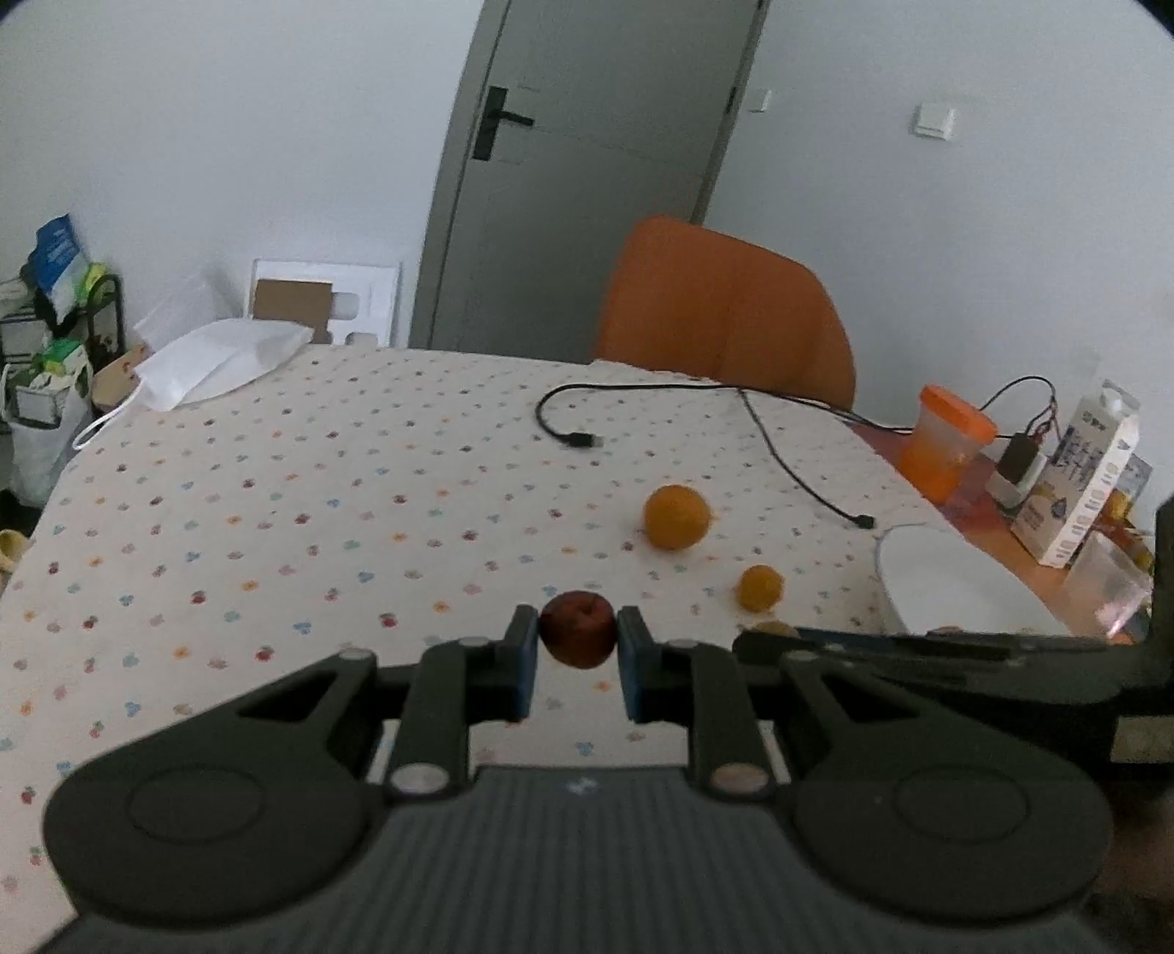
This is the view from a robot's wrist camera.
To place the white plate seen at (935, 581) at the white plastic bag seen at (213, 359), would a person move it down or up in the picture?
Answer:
up
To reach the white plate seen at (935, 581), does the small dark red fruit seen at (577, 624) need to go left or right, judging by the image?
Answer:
right
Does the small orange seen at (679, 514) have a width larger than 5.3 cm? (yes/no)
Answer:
No
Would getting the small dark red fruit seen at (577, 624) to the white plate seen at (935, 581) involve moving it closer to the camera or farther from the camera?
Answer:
farther
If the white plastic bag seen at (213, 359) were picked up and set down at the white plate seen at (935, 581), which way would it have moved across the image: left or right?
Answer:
right
